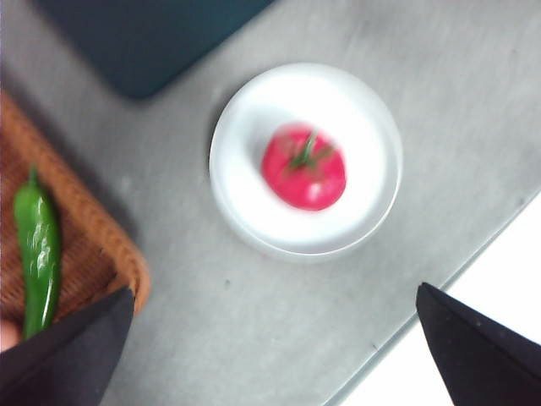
Q1. To centre the green pepper at column 38, row 228 in the photo, should the green pepper at column 38, row 228 be slid left or right, as seen from the camera?
A1. right

Q2. To pan the camera from the green pepper at column 38, row 228 toward the tomato at column 303, row 169, which way should it not turn, left or right?
A2. left

